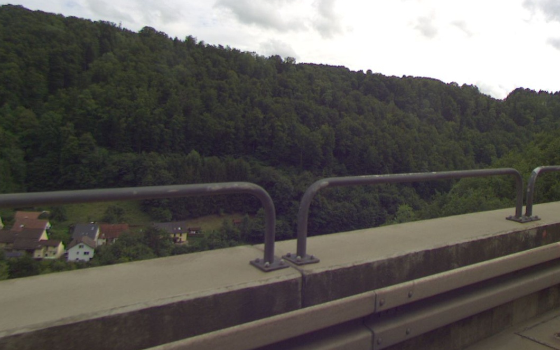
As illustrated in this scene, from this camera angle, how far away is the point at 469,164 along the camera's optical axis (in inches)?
131

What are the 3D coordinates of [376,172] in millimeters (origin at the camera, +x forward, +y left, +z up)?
(2950, -552, 17)

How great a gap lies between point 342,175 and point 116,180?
1.23 metres

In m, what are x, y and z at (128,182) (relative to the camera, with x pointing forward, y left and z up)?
(2.12, 0.59, -0.02)

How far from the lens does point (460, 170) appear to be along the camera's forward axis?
336 centimetres

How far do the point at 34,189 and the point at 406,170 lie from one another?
198cm

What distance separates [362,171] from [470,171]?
100cm

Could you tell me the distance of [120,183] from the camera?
2.09m

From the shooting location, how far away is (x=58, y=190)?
1960 mm

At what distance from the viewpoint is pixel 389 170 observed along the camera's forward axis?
300 cm

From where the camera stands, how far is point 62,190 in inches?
77.6

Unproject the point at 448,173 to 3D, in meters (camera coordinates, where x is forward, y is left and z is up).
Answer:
(3.33, -1.10, 0.01)

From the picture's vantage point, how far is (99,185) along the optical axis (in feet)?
6.69

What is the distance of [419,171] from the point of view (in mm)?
3128

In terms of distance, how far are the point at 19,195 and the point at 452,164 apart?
7.87 ft

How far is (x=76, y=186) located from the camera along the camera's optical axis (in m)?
1.99
